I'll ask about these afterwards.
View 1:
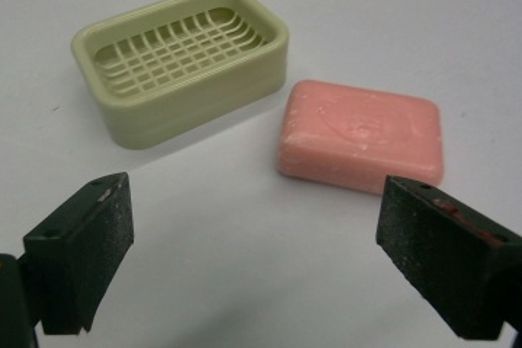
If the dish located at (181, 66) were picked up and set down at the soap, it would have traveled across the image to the right.
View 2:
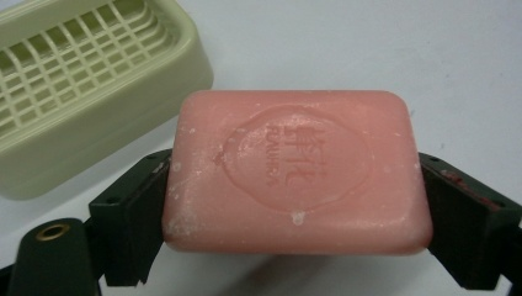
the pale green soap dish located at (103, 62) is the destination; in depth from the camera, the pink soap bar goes farther
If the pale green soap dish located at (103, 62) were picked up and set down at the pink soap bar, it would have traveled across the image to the right.
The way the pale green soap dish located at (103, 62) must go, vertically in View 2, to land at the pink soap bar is down.
